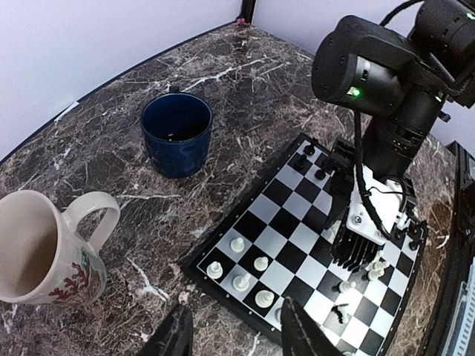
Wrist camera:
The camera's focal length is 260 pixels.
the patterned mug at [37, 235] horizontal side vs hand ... left
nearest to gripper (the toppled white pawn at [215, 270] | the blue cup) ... toppled white pawn
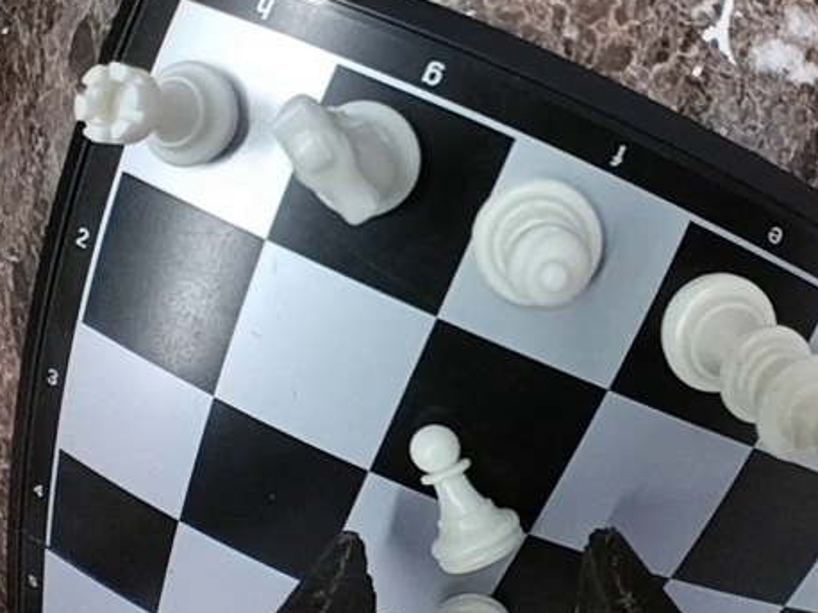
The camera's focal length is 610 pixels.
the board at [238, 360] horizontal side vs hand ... left
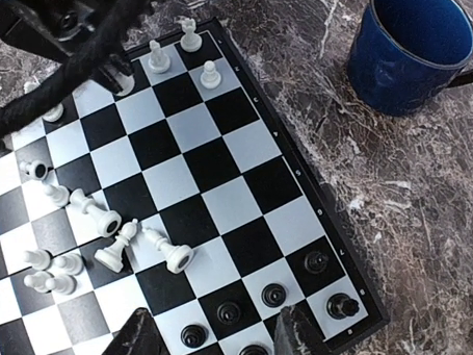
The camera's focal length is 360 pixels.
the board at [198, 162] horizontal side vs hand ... left
